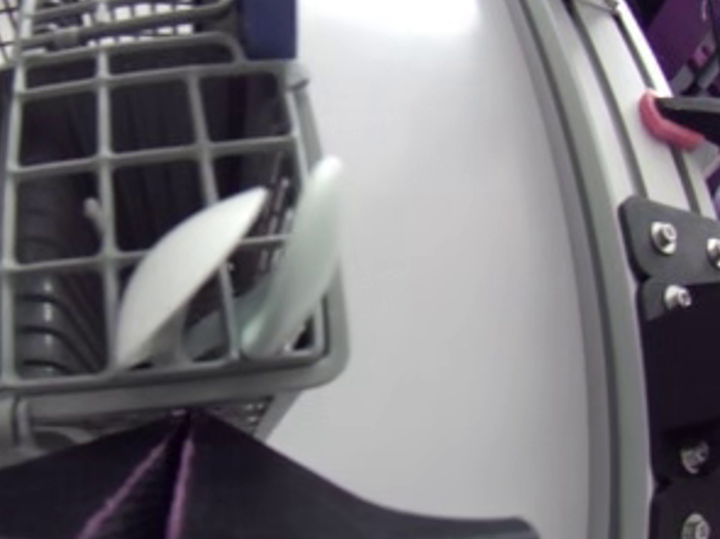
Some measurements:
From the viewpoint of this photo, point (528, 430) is 21.5 centimetres away.
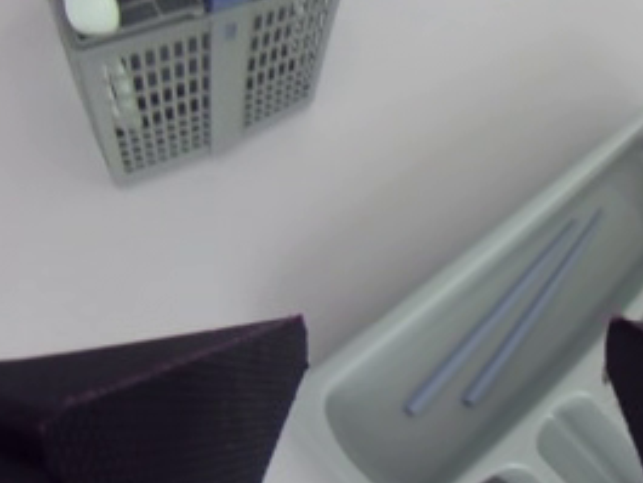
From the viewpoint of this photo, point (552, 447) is 26.6 centimetres away.
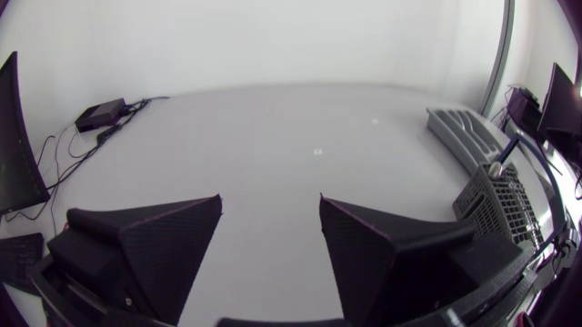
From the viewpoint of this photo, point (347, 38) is 65.4 centimetres away.
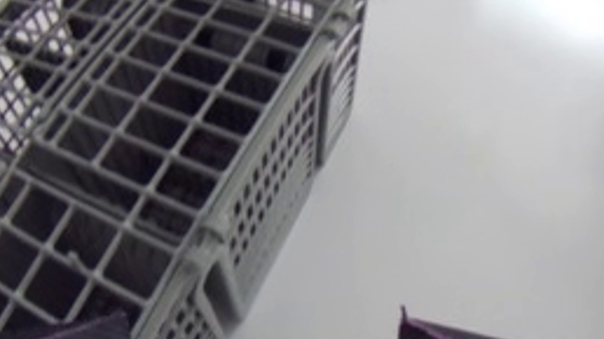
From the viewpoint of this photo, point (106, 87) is 17.7 centimetres away.
